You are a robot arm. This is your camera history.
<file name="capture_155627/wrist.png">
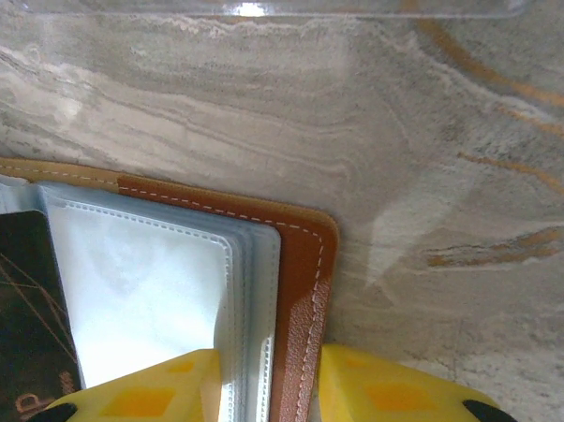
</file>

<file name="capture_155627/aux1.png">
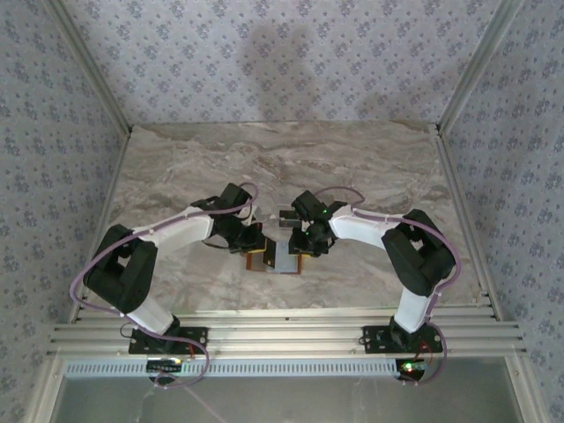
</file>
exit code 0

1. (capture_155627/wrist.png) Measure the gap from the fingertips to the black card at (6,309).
From the end effector fingertips to the black card at (6,309) it is 0.073 m.
